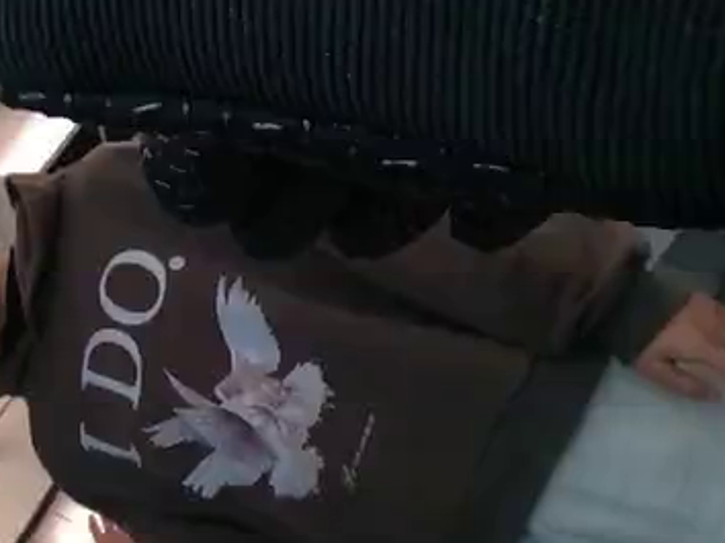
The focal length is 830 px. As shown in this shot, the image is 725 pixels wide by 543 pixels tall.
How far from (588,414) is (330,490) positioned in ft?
0.74

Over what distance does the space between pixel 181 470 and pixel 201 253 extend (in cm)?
21.0

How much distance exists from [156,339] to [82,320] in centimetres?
8.4

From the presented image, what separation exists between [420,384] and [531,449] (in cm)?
10.2

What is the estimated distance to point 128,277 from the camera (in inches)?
30.30

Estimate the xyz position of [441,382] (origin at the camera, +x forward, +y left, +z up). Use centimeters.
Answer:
(68.1, -6.3, -9.1)

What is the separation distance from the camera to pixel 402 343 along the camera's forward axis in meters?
0.69

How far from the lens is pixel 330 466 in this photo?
71.3 centimetres

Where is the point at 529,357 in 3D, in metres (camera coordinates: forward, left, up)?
(0.666, -0.131, -0.069)

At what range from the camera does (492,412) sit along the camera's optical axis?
26.39 inches

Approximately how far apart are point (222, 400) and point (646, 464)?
14.22 inches

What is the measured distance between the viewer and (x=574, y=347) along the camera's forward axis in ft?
2.16

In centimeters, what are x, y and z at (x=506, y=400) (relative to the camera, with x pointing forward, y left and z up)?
(66.9, -11.4, -10.4)

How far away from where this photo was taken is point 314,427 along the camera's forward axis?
0.72m

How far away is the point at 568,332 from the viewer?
0.64m

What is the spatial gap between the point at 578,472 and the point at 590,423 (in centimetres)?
4.1

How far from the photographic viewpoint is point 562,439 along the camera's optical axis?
667 mm

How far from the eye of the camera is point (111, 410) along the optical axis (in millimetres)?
780
